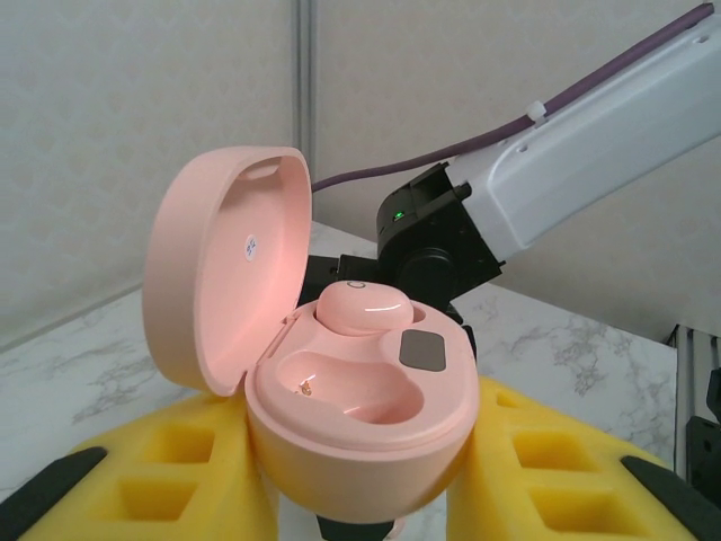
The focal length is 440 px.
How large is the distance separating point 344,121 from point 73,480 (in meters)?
0.88

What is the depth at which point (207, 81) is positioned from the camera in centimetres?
69.4

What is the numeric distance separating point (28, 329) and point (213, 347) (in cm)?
65.8

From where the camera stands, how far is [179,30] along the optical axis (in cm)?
62.5

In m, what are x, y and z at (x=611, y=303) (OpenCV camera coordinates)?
(0.422, 0.056, 0.729)

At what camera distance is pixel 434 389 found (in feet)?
0.24

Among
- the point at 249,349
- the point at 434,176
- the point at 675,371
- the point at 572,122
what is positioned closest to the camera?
the point at 249,349

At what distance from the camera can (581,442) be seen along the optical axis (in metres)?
0.07

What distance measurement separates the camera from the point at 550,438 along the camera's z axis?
70mm

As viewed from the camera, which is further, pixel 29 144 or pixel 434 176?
pixel 29 144

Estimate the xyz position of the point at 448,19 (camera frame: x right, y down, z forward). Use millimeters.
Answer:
(145, -396, 694)

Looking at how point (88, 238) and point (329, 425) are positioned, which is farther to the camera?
point (88, 238)

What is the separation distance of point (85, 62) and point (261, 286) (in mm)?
595

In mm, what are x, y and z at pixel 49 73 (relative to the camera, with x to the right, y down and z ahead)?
(-357, -227, 506)

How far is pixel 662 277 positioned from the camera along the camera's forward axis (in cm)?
66.9

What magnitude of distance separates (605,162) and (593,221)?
1.691ft

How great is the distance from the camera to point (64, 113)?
1.752ft

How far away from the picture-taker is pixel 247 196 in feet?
0.28

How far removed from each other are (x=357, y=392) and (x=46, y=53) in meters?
0.61

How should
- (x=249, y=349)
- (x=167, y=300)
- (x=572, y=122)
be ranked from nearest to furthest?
(x=167, y=300)
(x=249, y=349)
(x=572, y=122)

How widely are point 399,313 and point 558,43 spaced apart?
687 millimetres

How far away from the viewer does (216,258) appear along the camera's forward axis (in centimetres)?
7.7

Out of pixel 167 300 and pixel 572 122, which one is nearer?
pixel 167 300
